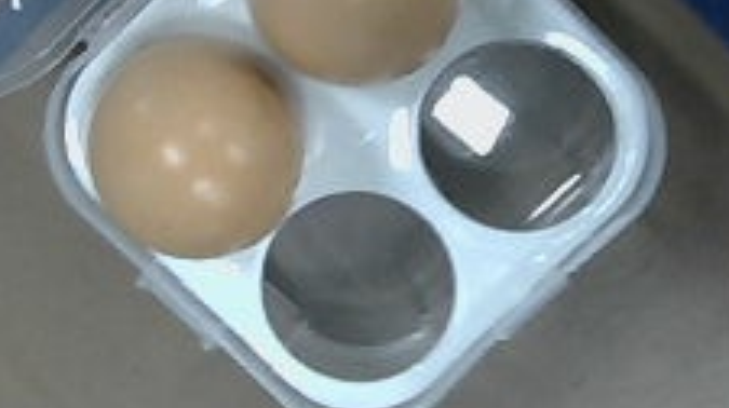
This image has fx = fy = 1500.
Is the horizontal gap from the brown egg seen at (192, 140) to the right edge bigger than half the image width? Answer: yes
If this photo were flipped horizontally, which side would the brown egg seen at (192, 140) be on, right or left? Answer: right
